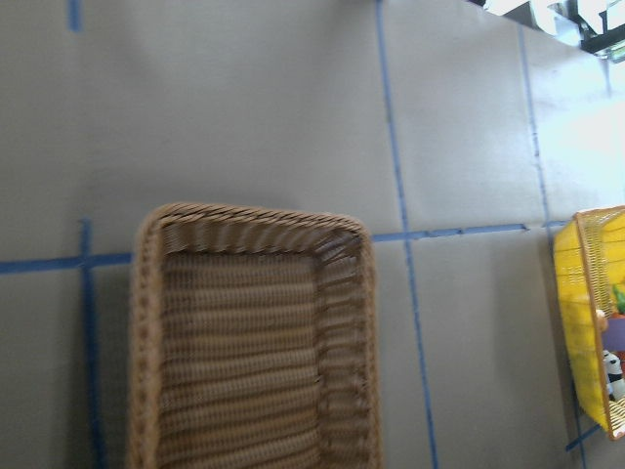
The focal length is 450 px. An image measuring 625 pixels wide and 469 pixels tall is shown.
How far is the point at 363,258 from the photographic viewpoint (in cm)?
48.7

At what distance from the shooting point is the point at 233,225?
41.6 centimetres

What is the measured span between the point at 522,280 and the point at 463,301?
173 mm

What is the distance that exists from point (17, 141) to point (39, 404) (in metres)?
0.210

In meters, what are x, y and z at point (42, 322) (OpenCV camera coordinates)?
(-0.213, 0.067, 0.357)

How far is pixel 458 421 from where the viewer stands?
64.7 centimetres

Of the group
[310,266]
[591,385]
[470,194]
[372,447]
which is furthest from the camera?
[591,385]

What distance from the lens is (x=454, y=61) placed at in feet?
2.462

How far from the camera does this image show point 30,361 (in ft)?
1.144

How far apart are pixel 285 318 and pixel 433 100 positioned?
42.9cm

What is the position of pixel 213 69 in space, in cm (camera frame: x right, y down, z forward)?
(-10.7, -17.9, 48.7)

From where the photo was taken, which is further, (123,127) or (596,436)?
(596,436)

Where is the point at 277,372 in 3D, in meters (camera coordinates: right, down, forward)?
(-0.037, 0.141, 0.473)

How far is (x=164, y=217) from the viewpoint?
1.197 feet

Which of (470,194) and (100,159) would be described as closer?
(100,159)

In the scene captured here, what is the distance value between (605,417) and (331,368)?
558mm

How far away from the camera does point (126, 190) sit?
1.359ft

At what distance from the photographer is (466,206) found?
2.367ft

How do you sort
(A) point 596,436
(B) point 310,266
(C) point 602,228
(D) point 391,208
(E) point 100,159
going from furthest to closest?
1. (C) point 602,228
2. (A) point 596,436
3. (D) point 391,208
4. (B) point 310,266
5. (E) point 100,159

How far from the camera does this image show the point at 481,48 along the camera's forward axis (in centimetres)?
80.2

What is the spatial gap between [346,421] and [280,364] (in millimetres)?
90

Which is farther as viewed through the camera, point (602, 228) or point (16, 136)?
point (602, 228)

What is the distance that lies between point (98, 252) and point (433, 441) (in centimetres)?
48.8
